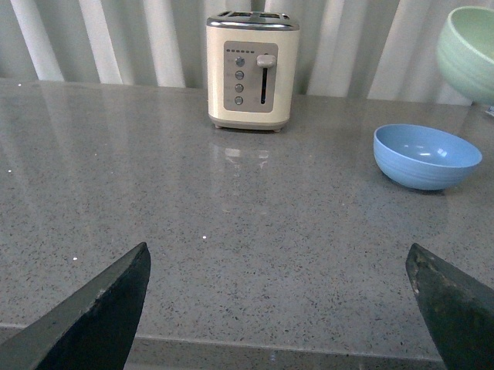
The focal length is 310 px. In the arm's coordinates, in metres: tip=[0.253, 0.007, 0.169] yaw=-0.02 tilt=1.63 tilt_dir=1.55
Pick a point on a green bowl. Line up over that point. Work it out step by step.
Green bowl: at (465, 45)
Spot straight below the gripper: below the picture
Offset right in the picture ≈ 0.195 m
Offset up in the picture ≈ 0.233 m
Picture right, in the arm's axes = (cos(yaw), sin(yaw)) = (cos(-0.02), sin(-0.02)) = (1.000, -0.020)
Picture up, in the arm's axes = (-sin(yaw), cos(yaw)) = (0.020, 1.000)
Move = offset right × picture right + offset up × picture up = 0.195 × (1.000, -0.020) + 0.233 × (0.020, 1.000) = (0.200, 0.229) m
Goal = tip + move = (0.253, 0.007) + (0.200, 0.229) = (0.453, 0.236) m
Distance to move = √(0.200² + 0.229²) = 0.304 m
Lined up before moving (within 0.02 m)? 0.304 ≥ 0.02, so no
